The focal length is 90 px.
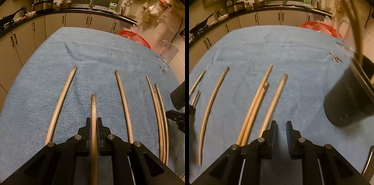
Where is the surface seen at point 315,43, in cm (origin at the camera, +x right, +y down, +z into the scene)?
(11.7, -17.1, 24.8)

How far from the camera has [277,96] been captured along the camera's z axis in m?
0.143

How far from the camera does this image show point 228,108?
0.432 ft

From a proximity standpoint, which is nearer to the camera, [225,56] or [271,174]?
[271,174]

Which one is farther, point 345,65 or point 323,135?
point 345,65

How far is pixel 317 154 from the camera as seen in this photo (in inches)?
2.23

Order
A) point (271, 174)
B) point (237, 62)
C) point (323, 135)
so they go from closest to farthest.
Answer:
1. point (271, 174)
2. point (323, 135)
3. point (237, 62)

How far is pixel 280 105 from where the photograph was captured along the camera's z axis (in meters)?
0.137

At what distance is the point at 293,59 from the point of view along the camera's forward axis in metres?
0.194

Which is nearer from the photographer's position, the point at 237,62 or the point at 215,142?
the point at 215,142

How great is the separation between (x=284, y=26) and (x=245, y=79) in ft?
1.173

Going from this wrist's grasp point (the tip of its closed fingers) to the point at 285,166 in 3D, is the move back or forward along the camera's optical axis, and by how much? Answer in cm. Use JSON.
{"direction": "back", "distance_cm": 3.6}

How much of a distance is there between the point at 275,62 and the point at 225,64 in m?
0.134

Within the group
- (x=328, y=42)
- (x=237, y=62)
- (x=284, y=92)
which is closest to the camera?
(x=284, y=92)

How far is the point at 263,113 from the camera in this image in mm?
129

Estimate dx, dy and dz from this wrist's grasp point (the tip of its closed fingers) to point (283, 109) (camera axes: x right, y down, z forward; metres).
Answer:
(0.004, -0.022, 0.008)

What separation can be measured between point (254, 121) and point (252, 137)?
2.6 cm

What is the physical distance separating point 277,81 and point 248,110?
0.073 meters

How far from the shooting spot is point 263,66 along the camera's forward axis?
0.592 feet

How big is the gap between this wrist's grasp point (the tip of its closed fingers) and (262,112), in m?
0.034

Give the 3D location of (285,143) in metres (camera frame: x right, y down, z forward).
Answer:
(0.005, 0.071, 0.107)

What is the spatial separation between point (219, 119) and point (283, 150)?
118mm

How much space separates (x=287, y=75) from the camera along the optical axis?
0.167 m

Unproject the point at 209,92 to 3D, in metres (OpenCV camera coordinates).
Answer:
(-0.161, -0.004, 0.148)

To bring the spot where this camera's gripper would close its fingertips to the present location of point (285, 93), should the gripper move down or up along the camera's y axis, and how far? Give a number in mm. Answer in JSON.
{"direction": "up", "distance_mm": 46}

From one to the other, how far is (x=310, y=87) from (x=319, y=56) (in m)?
0.115

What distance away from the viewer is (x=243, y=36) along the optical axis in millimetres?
283
